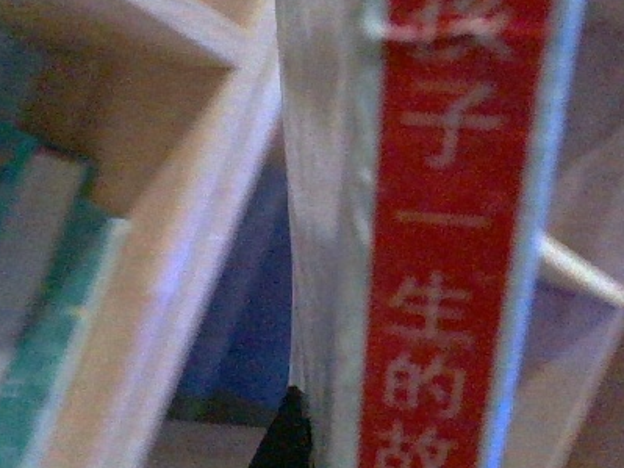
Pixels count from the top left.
**Point (30, 154) and the spot seen at (463, 255): which one is nearer to the camera?**
The spot seen at (463, 255)

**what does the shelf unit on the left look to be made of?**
Light-coloured wood

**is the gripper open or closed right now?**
I can't tell, because only a small dark tip shows at the bottom edge and not enough of the gripper is in view.

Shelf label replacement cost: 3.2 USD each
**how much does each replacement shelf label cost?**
Each replacement shelf label costs 3.2 USD.

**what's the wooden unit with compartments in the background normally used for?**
It's normally used for storing and displaying things like books.

